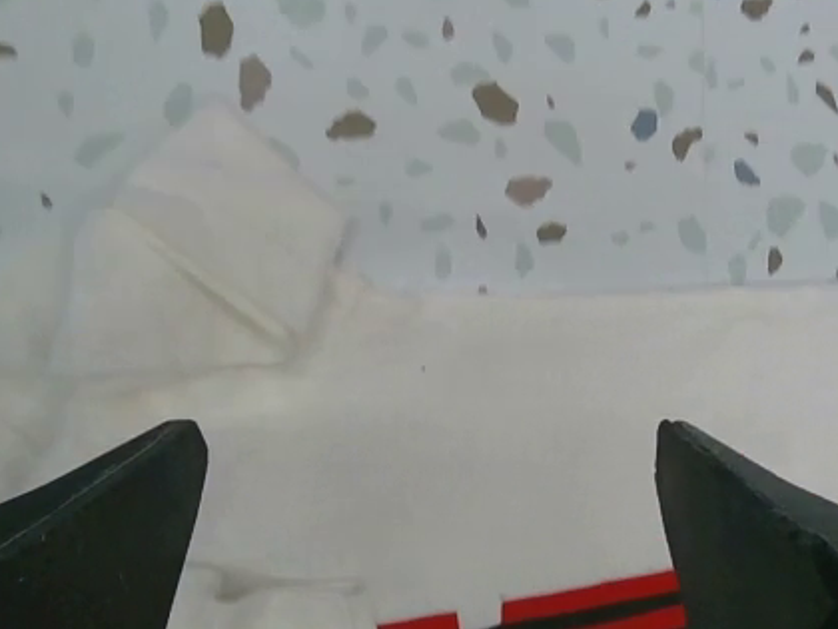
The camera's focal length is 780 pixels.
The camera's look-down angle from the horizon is 75°.
